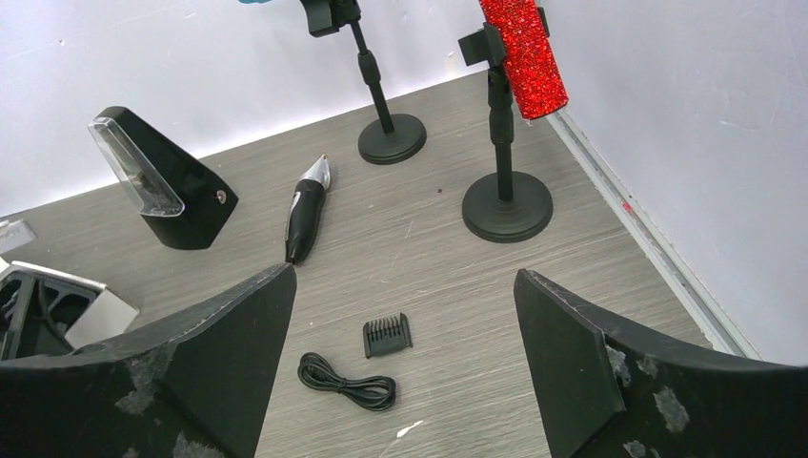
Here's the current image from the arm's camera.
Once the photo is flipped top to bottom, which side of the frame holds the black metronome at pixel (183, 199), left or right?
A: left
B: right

A: left

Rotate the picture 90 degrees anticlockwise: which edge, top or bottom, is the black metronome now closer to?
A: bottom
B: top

A: bottom

